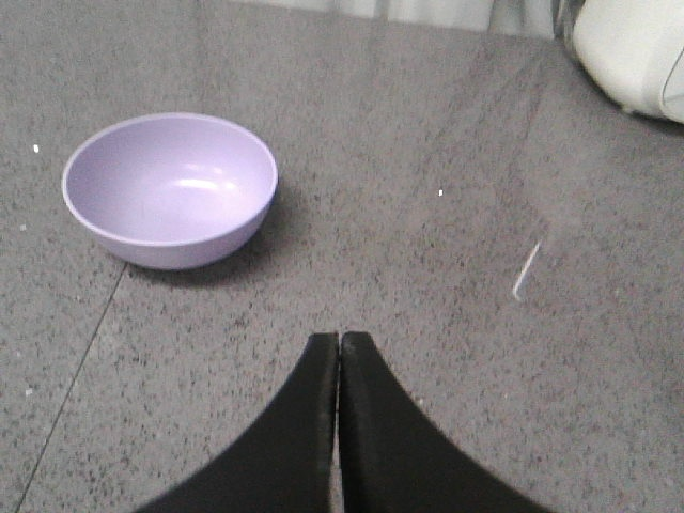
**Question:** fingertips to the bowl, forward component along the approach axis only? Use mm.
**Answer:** 290 millimetres

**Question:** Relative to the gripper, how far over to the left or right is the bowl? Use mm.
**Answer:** 124 millimetres to the left

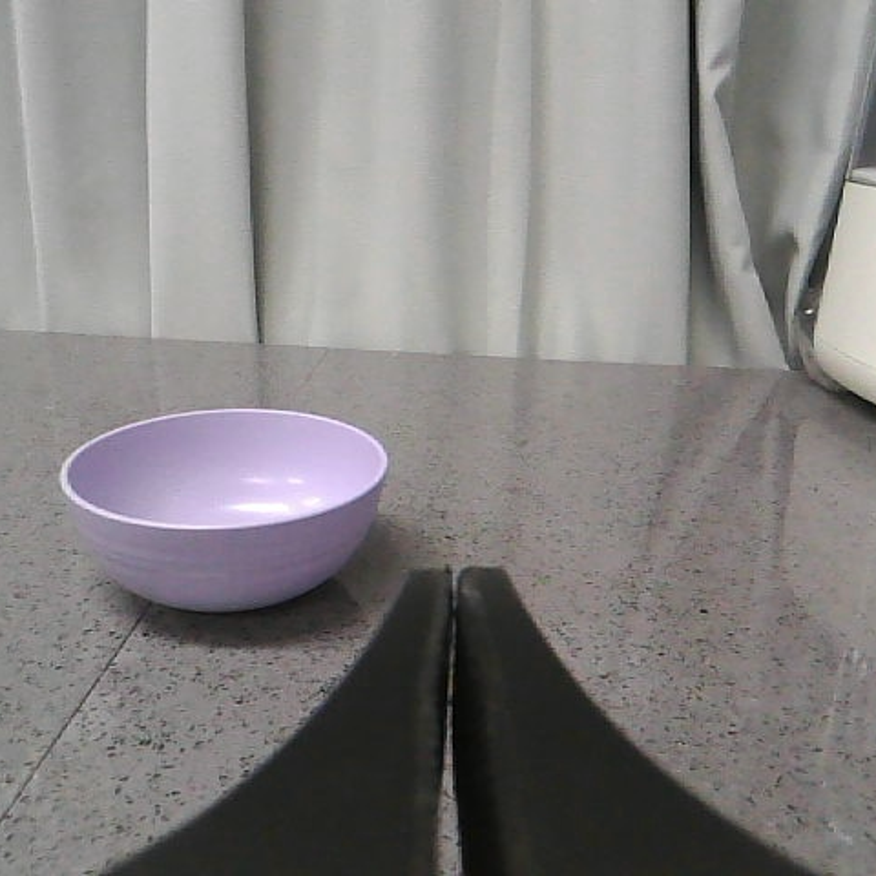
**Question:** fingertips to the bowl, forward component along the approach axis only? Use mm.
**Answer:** 292 millimetres

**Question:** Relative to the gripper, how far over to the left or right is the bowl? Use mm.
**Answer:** 109 millimetres to the left

